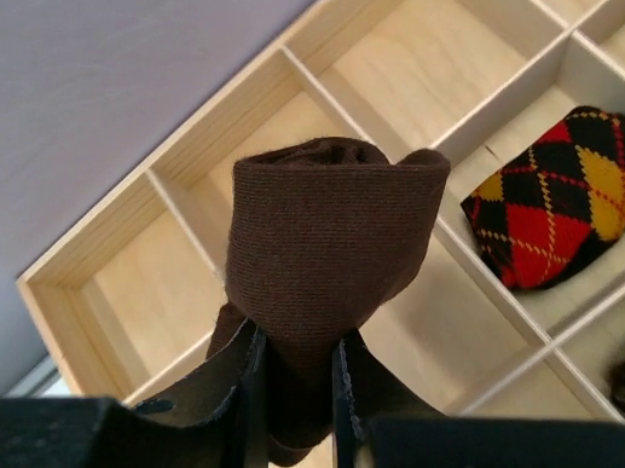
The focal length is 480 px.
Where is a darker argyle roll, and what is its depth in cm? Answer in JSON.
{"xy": [563, 201], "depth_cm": 20.9}
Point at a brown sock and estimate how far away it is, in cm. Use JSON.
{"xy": [333, 223], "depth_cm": 10.4}
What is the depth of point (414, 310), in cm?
27.0
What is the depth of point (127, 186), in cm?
28.8
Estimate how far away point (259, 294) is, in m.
0.111
